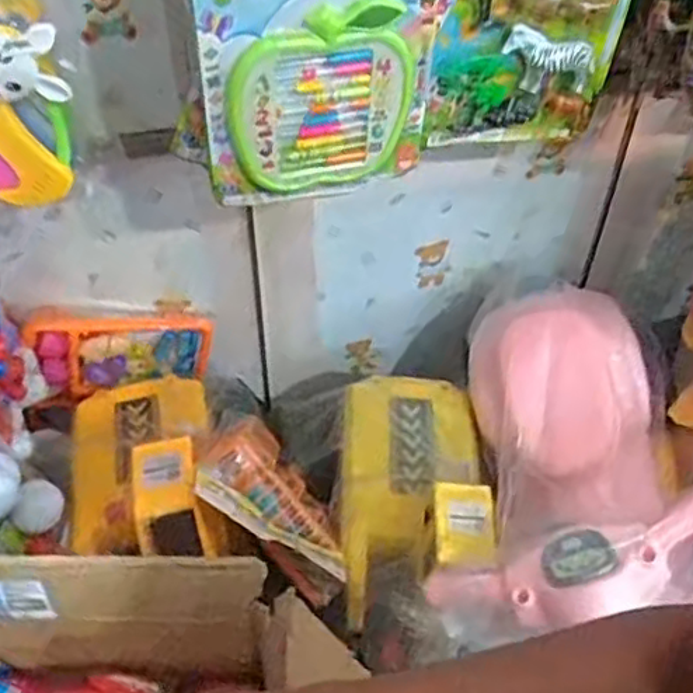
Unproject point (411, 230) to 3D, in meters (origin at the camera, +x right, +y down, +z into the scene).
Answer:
(0.105, -0.187, 1.292)

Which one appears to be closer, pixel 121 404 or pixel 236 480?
pixel 236 480

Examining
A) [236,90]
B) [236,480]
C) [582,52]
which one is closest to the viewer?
[236,90]

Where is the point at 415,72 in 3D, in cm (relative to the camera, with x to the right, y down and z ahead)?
(6.5, -25.9, 75.1)

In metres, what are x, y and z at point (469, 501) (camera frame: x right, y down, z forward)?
(0.163, 0.205, 1.079)

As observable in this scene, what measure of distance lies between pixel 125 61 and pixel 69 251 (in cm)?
31.9

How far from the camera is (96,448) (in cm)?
118.1

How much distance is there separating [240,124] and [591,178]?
75.0 cm

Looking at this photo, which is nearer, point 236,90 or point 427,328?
point 236,90

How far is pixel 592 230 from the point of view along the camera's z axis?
4.573ft

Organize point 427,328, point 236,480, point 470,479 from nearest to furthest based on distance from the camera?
1. point 236,480
2. point 470,479
3. point 427,328

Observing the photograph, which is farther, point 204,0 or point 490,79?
point 490,79

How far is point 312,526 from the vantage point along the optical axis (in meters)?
1.100

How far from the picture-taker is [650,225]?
1.391m

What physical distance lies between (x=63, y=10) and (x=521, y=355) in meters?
0.776

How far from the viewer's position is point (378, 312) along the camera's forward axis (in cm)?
141.4

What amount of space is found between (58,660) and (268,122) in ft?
1.698

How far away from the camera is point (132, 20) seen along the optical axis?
36.54 inches

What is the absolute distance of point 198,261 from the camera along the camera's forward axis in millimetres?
1246

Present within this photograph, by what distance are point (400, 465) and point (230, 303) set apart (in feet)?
1.280

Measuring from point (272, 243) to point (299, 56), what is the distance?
1.855 feet

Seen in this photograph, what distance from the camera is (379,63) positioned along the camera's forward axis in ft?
2.370

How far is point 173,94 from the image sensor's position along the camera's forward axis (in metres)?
0.999
